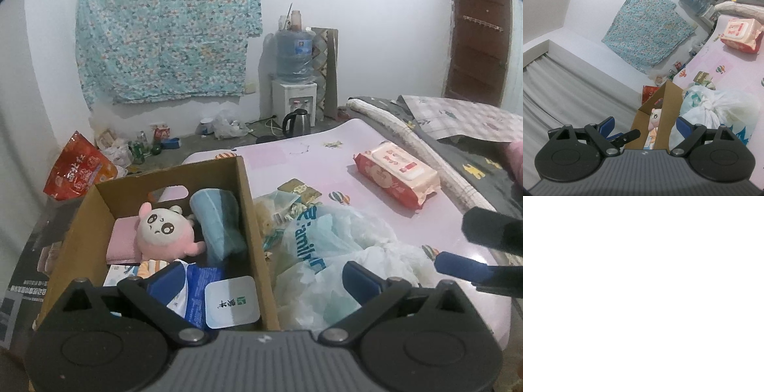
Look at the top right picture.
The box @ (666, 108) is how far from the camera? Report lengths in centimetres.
36 cm
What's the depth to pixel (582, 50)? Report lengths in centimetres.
167 cm
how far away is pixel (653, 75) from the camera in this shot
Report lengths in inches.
85 in
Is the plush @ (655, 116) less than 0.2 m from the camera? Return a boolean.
False
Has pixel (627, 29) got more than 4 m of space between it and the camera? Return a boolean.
False
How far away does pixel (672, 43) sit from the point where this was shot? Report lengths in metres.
1.72 m
